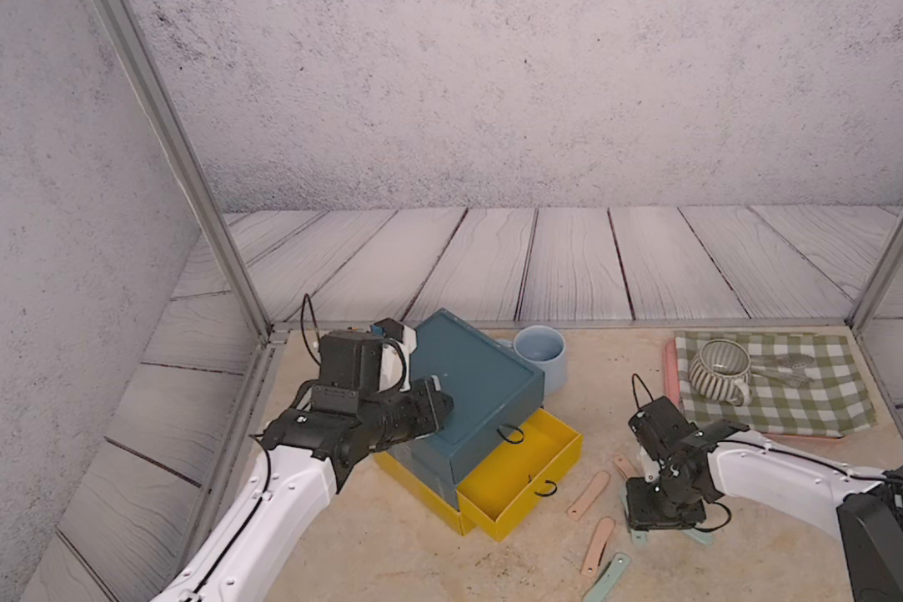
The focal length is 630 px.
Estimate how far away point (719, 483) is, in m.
0.670
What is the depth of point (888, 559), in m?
0.484
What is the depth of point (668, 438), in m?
0.763
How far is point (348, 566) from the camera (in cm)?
92.0
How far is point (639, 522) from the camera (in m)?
0.828
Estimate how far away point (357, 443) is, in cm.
60.3
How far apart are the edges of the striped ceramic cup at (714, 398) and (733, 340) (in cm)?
12.1
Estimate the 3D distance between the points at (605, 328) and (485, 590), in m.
0.572
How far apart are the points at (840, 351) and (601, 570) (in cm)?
62.3
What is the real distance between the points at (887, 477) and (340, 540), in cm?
73.9
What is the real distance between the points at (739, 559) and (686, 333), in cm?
44.4
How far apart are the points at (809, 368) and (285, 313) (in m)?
1.008
